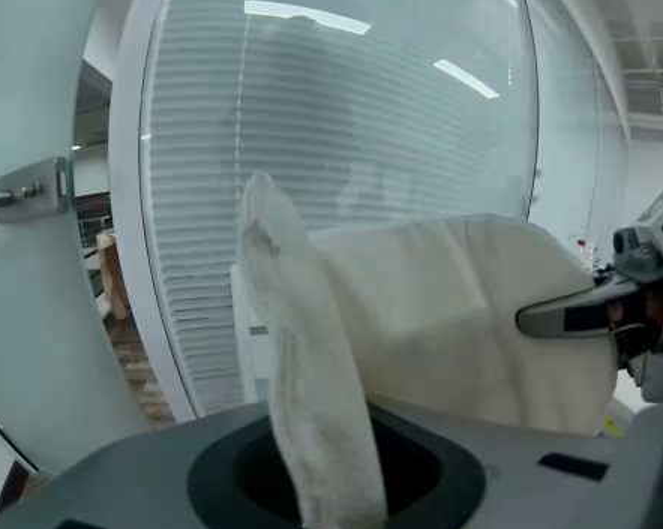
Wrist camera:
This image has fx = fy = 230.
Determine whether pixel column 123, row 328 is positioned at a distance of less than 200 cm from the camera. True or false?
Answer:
true
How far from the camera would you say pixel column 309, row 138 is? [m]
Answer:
0.393 m
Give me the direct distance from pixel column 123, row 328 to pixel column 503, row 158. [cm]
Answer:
207.9 cm
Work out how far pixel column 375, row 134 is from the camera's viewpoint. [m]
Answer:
0.431 m
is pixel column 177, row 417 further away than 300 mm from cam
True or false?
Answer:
true
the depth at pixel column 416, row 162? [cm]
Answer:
48.1 cm
